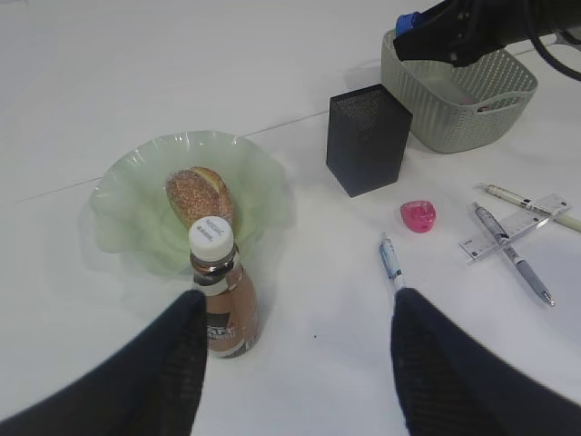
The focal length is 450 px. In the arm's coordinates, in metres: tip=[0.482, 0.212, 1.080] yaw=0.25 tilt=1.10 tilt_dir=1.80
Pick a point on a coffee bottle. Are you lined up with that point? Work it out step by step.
Coffee bottle: at (222, 291)
Spot straight below the gripper: below the picture
Error right in the picture ≈ -0.051 m
Error up in the picture ≈ 0.129 m
Picture right, in the arm's axes = (cos(yaw), sin(yaw)) = (cos(0.25), sin(0.25)) = (0.969, 0.247)
Picture up, in the arm's axes = (-sin(yaw), cos(yaw)) = (-0.247, 0.969)
Move = error right × picture right + error up × picture up = -0.051 × (0.969, 0.247) + 0.129 × (-0.247, 0.969) = (-0.081, 0.112) m
Target = tip + move = (0.482, 0.212) + (-0.081, 0.112) = (0.401, 0.324) m
Length of the move = √((-0.081)² + 0.112²) = 0.138 m
Lined up (within 0.02 m)? 0.138 ≥ 0.02, so no
